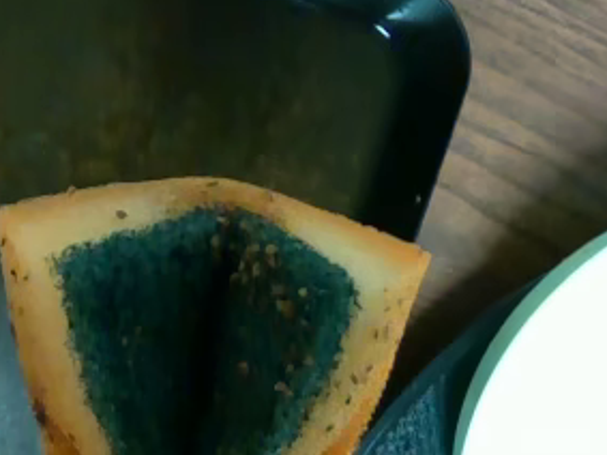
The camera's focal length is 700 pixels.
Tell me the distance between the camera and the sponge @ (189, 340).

79 millimetres

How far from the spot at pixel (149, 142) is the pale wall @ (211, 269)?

I don't see any pale wall in this image.

